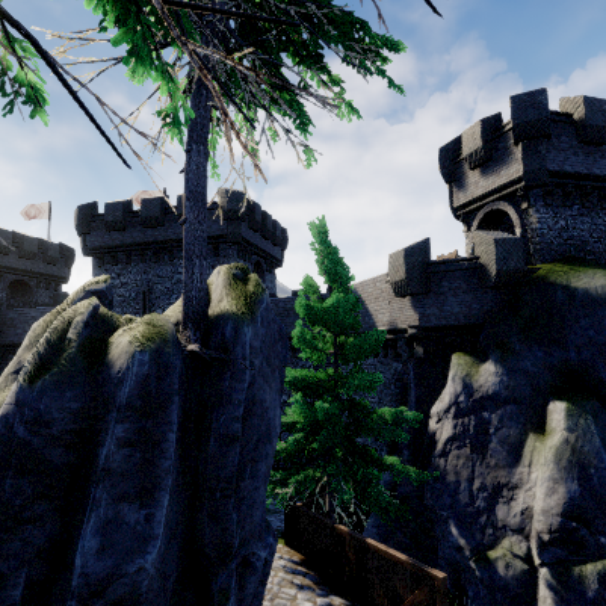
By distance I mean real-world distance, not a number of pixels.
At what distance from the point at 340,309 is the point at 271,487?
19.2 ft

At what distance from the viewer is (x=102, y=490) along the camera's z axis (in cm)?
382

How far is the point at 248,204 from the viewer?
105ft

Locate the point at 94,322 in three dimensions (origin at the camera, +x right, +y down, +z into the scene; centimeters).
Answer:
(-221, 21, 523)

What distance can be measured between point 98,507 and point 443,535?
13872 millimetres

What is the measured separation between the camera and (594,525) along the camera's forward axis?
480 inches

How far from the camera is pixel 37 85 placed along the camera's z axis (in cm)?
331

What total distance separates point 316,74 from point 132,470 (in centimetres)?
629

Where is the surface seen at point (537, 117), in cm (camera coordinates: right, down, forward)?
(909, -719, 1839)

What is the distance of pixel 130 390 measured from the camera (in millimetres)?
4086

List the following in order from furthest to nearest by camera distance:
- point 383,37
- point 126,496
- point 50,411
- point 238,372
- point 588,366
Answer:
point 588,366, point 383,37, point 238,372, point 50,411, point 126,496

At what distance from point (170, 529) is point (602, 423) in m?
13.4

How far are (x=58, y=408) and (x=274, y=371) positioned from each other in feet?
7.39

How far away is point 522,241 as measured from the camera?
17.7m

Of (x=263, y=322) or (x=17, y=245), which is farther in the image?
(x=17, y=245)

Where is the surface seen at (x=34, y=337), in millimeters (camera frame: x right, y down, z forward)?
(-3080, 400, 5665)

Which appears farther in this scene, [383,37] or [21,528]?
[383,37]

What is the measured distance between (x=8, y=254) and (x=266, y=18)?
42782mm

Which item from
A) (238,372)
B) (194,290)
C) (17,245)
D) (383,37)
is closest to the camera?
(238,372)

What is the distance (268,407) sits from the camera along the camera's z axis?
16.9 ft

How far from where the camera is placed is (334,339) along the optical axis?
15963 mm

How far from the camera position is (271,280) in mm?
38192

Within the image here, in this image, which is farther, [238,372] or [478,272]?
[478,272]
